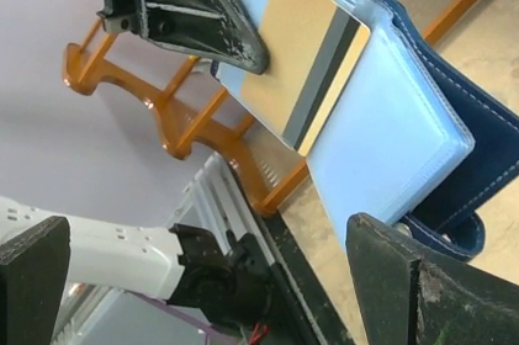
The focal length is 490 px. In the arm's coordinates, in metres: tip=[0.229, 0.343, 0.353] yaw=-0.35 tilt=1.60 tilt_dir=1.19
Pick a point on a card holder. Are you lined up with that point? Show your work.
Card holder: pixel (444, 221)
Going straight down, the gripper lands: below the picture
Error right in the picture ≈ 0.034 m
Error up in the picture ≈ 0.022 m
Picture right, in the arm's axes = (cos(yaw), sin(yaw)) = (cos(-0.35), sin(-0.35)) = (0.939, -0.343)
Picture up, in the arm's axes = (-sin(yaw), cos(yaw)) = (0.343, 0.939)
Move = error right × picture right + error up × picture up = 0.034 × (0.939, -0.343) + 0.022 × (0.343, 0.939) = (0.039, 0.009) m
New position = tip + move = (0.229, 0.343) + (0.039, 0.009) = (0.268, 0.352) m
Distance to move = √(0.039² + 0.009²) = 0.040 m
Lined up (within 0.02 m)? 0.040 ≥ 0.02, so no
